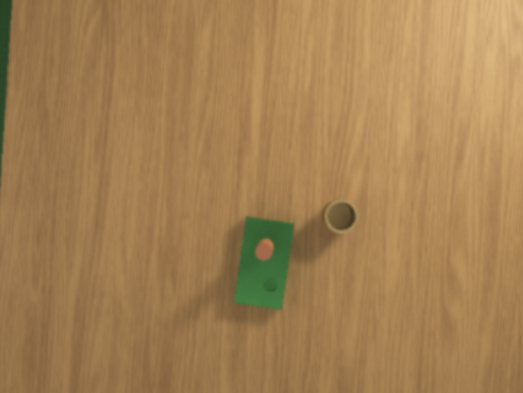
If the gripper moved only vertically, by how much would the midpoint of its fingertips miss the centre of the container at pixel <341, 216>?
3.1 inches
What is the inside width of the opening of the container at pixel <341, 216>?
1.0 inches
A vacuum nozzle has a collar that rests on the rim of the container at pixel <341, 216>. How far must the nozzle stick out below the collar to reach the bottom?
1.0 inches
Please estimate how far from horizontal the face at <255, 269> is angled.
0°
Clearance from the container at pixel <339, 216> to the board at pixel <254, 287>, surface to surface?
1.1 inches
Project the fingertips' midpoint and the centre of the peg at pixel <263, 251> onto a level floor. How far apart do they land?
0.3 inches
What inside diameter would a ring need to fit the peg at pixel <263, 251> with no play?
0.6 inches
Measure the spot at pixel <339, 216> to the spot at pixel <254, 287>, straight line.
4.1 inches
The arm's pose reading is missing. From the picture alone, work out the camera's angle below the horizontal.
87°
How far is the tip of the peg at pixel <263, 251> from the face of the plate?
1.7 inches
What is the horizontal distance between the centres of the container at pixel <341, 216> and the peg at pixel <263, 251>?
2.9 inches
